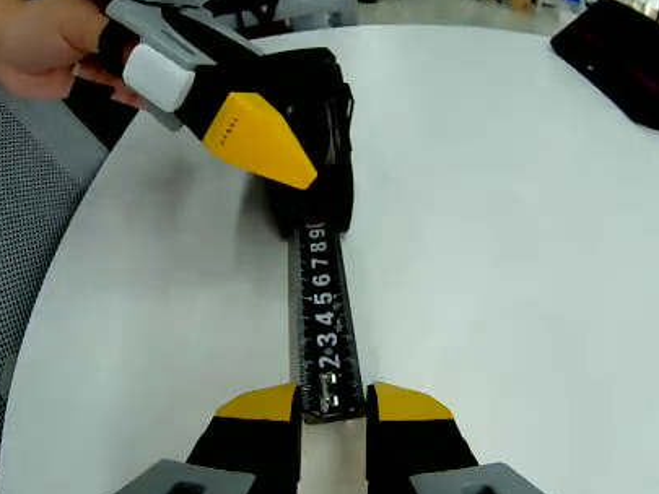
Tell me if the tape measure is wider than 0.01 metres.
Yes.
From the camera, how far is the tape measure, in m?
0.118
